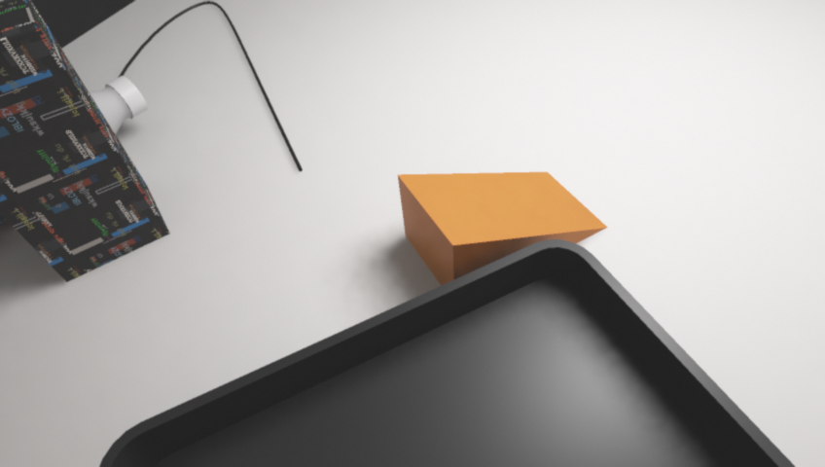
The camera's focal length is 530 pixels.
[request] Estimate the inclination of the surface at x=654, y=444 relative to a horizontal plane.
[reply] 0 deg
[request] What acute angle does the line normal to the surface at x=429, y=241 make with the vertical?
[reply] 90 deg
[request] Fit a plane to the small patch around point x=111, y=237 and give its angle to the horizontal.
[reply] 90 deg
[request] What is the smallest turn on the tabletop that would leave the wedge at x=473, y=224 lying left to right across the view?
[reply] 28 deg
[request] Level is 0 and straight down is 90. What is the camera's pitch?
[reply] 49 deg
